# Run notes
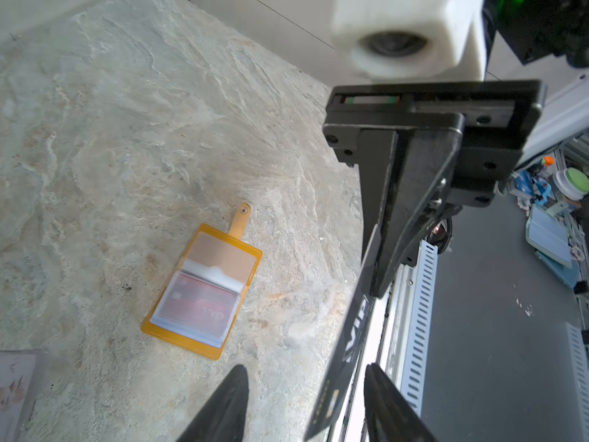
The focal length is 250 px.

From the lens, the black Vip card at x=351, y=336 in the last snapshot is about 0.118 meters away.
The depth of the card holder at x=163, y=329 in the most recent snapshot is 0.319 meters.
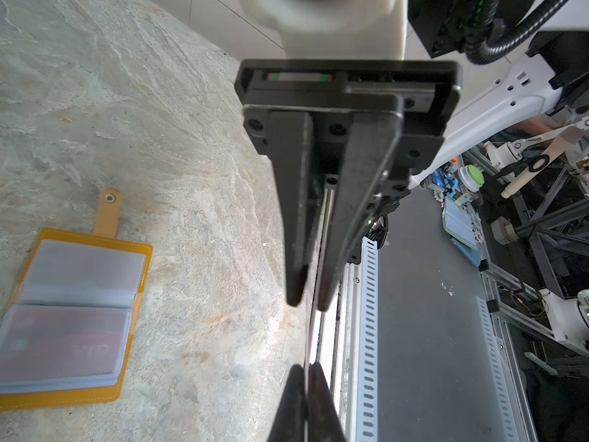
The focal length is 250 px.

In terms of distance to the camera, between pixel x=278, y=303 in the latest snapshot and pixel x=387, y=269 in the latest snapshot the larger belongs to pixel x=387, y=269 in the latest snapshot.
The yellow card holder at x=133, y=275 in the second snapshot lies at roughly 0.296 meters from the camera.
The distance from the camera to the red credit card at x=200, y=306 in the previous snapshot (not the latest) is 0.336 meters.
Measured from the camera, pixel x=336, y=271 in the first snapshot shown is 0.429 meters away.
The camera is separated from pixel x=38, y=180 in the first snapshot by 0.369 meters.
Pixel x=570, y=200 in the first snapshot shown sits 0.651 meters from the camera.
